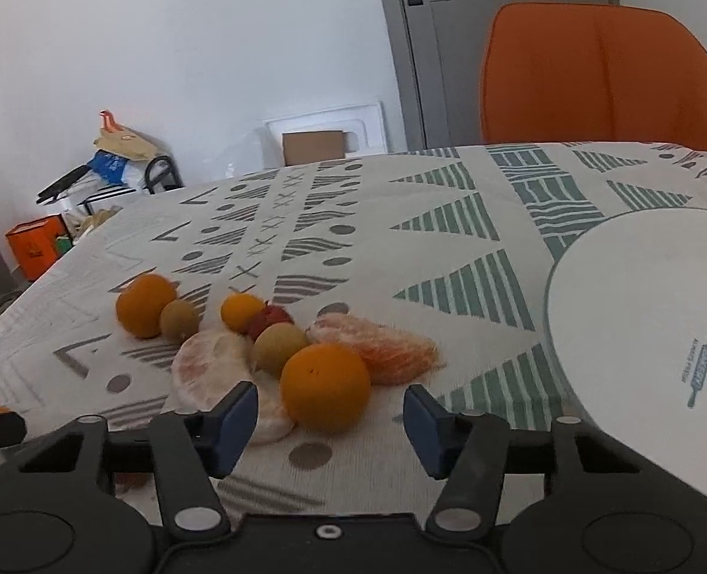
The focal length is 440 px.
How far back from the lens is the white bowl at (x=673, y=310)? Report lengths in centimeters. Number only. 18.7
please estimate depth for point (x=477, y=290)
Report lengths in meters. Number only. 0.243
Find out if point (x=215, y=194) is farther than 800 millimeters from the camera No
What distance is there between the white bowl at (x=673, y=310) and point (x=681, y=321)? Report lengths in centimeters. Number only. 0.7
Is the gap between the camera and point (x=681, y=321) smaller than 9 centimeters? No
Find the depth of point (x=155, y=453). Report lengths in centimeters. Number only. 7.3
